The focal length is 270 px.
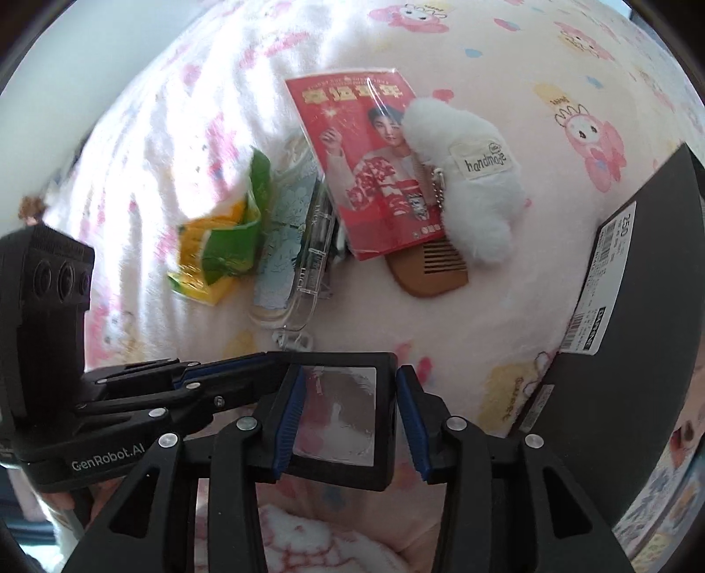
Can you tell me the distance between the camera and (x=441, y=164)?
12.0 centimetres

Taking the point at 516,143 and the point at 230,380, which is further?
the point at 516,143

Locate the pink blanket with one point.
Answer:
(507,57)

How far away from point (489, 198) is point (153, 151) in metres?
0.309

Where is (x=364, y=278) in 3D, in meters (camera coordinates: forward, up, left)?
(0.149, 0.013, -0.008)

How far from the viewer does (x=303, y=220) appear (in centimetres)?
14.4

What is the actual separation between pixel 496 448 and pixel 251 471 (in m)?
0.072

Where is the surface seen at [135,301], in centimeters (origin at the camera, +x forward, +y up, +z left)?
(18.3, 0.0, 18.6)

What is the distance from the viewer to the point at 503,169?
0.110 metres

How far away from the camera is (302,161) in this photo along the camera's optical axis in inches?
6.09

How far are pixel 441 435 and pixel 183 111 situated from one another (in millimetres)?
347

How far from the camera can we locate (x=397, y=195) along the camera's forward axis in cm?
13.4

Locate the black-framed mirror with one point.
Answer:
[342,414]

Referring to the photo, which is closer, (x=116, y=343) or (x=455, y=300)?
(x=455, y=300)

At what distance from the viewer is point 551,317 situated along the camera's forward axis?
0.123 m

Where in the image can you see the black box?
(639, 318)

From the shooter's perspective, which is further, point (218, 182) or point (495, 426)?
point (218, 182)

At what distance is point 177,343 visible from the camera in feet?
0.564

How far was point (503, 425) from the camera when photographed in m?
0.123

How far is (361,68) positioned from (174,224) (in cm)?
20.2
